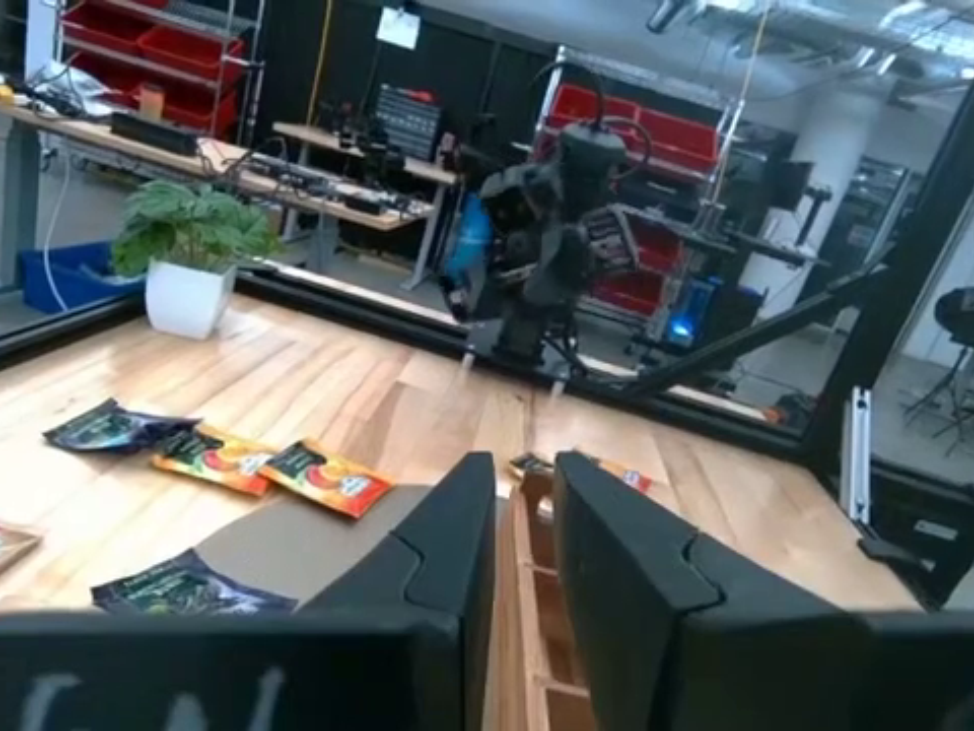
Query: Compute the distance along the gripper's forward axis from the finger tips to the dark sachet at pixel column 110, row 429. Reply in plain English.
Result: Depth-wise, along the approach, the dark sachet at pixel column 110, row 429 lies in front of the fingers by 29 cm.
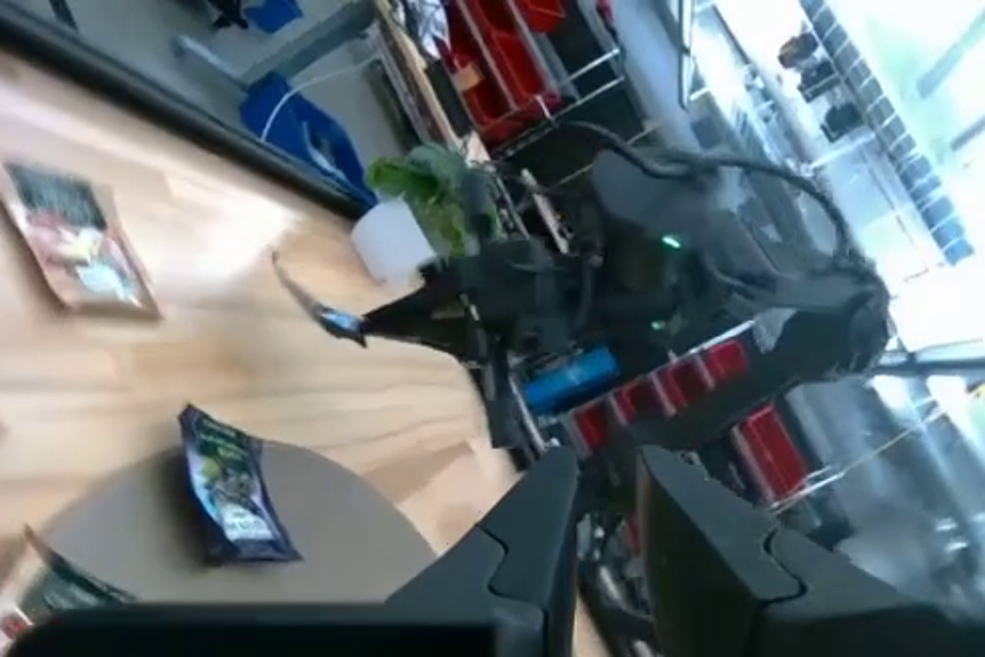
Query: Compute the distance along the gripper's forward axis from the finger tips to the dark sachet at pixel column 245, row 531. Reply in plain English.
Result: Depth-wise, along the approach, the dark sachet at pixel column 245, row 531 lies in front of the fingers by 15 cm.
